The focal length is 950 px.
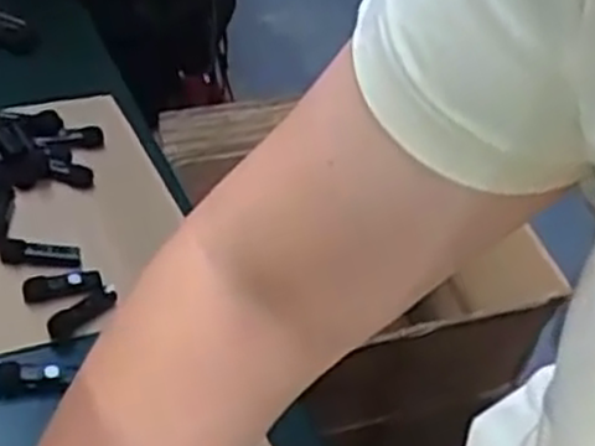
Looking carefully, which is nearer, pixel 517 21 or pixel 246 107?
pixel 517 21

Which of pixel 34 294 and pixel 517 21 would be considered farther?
pixel 34 294

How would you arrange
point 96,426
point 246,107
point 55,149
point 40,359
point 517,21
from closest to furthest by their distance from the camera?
point 517,21 < point 96,426 < point 40,359 < point 55,149 < point 246,107

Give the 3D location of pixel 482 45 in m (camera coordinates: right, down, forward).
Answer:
(0.052, -0.050, 0.274)

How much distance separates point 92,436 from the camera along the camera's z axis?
36.9 centimetres

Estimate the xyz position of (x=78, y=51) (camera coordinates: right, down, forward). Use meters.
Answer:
(-0.239, -0.188, 1.021)

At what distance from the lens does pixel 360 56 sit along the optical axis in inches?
12.10

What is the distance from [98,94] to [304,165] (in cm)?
66.2

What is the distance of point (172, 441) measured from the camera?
379 millimetres

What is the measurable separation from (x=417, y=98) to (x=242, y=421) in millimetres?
169

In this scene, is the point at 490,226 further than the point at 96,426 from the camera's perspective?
No

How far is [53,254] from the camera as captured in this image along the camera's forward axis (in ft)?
2.534

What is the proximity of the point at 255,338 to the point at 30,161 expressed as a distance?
520 mm

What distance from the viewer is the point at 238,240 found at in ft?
1.173

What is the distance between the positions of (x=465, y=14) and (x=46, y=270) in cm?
56.5

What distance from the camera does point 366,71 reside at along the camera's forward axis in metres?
0.304

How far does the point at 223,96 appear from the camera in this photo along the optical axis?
1.287 m

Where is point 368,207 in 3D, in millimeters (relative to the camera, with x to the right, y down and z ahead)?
(24, -5, 328)

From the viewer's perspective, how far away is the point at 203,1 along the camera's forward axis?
1.267 m

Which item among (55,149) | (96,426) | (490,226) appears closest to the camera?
(490,226)

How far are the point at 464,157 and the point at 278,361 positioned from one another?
0.439ft

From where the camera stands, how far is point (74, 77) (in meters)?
0.999

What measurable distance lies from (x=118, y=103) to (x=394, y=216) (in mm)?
677
